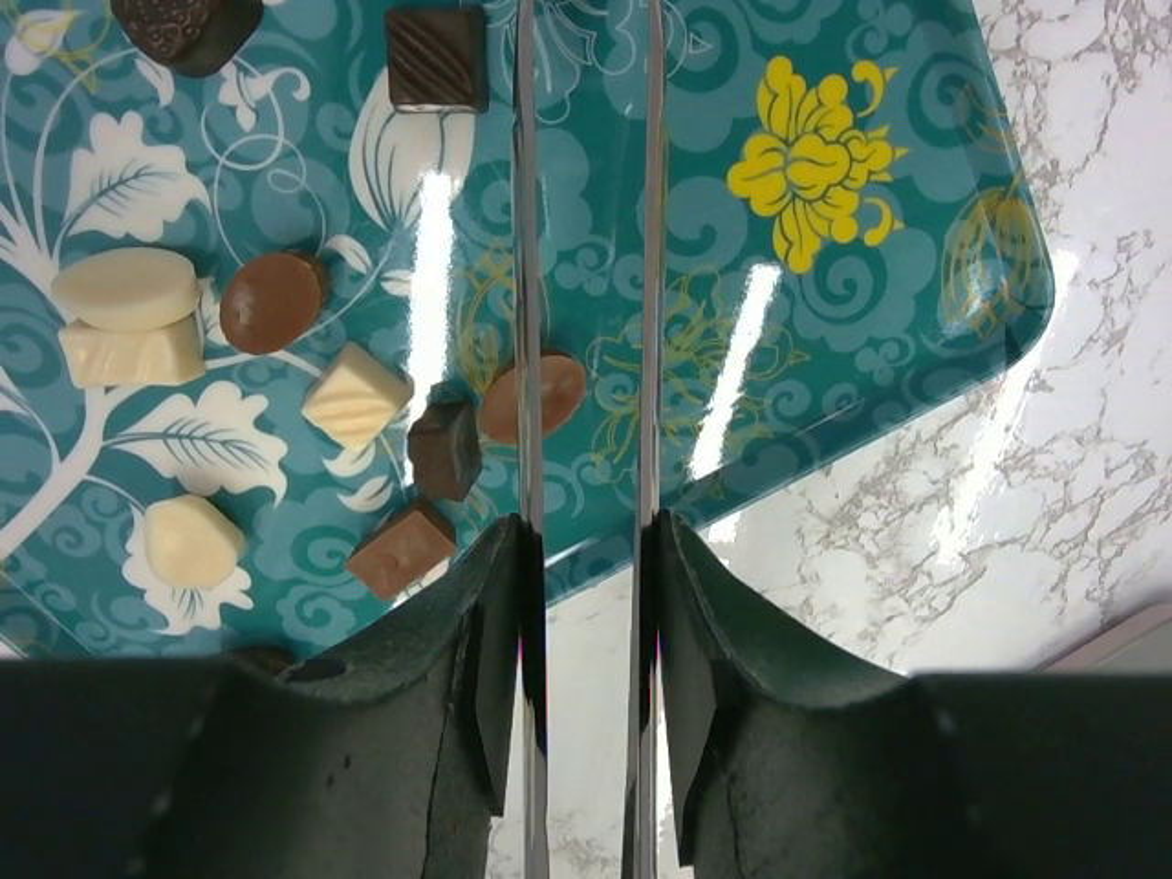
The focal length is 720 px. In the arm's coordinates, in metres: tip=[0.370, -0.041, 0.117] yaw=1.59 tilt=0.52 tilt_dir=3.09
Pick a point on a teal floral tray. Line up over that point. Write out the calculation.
Teal floral tray: pixel (861, 273)
Where the gripper would land: (581, 405)
Offset right in the picture ~ 0.092 m
Offset up in the picture ~ 0.038 m
Picture right, in the arm's axes = (cos(yaw), sin(yaw)) = (cos(1.59), sin(1.59)) = (-0.019, 1.000)
Picture up, in the arm's axes = (-sin(yaw), cos(yaw)) = (-1.000, -0.019)
Move = offset right * picture right + offset up * picture up = 0.092 * (-0.019, 1.000) + 0.038 * (-1.000, -0.019) = (-0.040, 0.091) m
Goal = tip + move = (0.370, -0.041) + (-0.040, 0.091) = (0.330, 0.050) m
Length of the move = sqrt((-0.040)**2 + 0.091**2) = 0.099 m
Already lined up (within 0.02 m)? 0.099 >= 0.02, so no
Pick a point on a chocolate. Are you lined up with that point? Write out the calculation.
Chocolate: pixel (436, 68)
Where the gripper would land: (581, 405)
Offset right in the picture ~ -0.037 m
Offset up in the picture ~ 0.098 m
Picture right, in the arm's axes = (cos(yaw), sin(yaw)) = (cos(1.59), sin(1.59)) = (-0.019, 1.000)
Picture up, in the arm's axes = (-sin(yaw), cos(yaw)) = (-1.000, -0.019)
Move = offset right * picture right + offset up * picture up = -0.037 * (-0.019, 1.000) + 0.098 * (-1.000, -0.019) = (-0.097, -0.039) m
Goal = tip + move = (0.370, -0.041) + (-0.097, -0.039) = (0.273, -0.080) m
Length of the move = sqrt((-0.097)**2 + (-0.039)**2) = 0.105 m
Lined up (within 0.02 m)? 0.105 >= 0.02, so no
